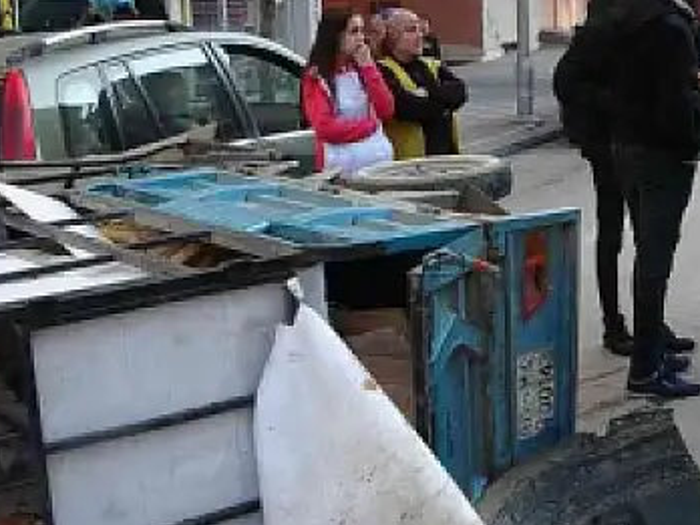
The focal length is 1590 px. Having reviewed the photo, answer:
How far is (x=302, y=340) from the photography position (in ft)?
12.4

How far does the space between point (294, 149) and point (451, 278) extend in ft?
11.8

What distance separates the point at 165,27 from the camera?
7.78 m

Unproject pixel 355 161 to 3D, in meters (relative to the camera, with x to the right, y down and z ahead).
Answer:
(0.03, -0.45, 7.10)

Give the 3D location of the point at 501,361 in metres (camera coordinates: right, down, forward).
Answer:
(0.44, 0.28, 4.52)

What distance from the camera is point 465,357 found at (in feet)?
14.4

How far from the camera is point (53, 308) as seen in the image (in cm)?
351

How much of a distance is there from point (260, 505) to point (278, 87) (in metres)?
4.79

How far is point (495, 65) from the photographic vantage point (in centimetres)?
2713

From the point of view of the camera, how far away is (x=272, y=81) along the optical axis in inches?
332

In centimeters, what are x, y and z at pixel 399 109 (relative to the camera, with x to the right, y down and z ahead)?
(24, -72, 754)

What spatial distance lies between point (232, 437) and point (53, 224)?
106 centimetres

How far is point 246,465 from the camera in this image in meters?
3.89

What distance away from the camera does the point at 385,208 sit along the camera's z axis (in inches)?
182

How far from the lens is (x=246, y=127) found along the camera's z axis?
7.89m
